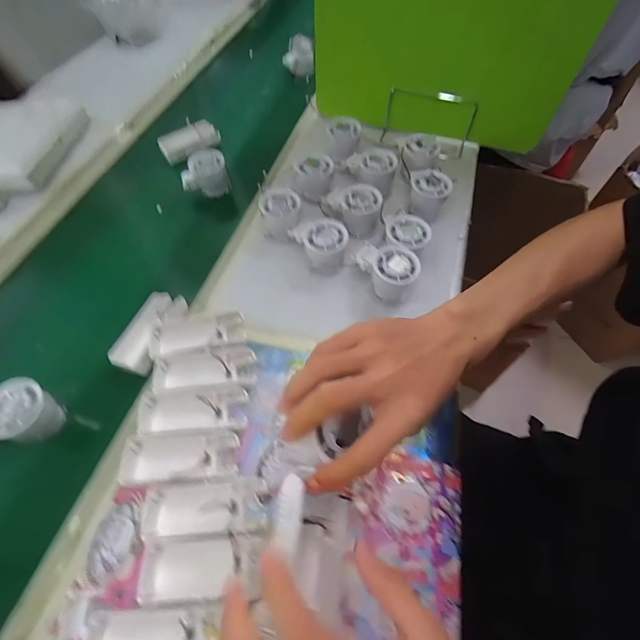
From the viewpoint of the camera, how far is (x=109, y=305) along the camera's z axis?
103.8 cm

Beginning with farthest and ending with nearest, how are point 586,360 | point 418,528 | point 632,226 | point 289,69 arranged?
point 586,360
point 289,69
point 418,528
point 632,226

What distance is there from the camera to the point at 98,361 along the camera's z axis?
103.7 cm

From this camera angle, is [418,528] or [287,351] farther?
[287,351]

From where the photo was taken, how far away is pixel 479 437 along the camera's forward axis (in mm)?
545

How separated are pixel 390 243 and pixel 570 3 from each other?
34.8 cm

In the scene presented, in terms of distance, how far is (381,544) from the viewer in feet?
1.066

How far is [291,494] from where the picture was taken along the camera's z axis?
23.1cm

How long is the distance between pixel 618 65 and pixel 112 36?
1195 millimetres

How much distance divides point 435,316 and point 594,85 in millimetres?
860

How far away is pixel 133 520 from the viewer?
0.339 m

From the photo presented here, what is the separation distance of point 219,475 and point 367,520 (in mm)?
149

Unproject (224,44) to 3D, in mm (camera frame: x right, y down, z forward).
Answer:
(-258, -743, 937)

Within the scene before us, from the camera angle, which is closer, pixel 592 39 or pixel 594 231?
pixel 594 231

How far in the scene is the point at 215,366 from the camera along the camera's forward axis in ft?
1.356

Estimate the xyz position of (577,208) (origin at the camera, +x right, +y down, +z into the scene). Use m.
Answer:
(0.601, -0.260, 0.813)

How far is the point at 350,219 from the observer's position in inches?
20.39

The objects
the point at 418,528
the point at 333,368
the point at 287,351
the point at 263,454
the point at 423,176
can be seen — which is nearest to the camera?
the point at 333,368

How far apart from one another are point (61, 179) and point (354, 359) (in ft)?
2.277

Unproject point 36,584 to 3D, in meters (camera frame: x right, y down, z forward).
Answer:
(-0.264, 0.247, 0.324)

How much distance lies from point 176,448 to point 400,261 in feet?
1.089

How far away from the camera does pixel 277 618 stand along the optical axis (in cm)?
17.4
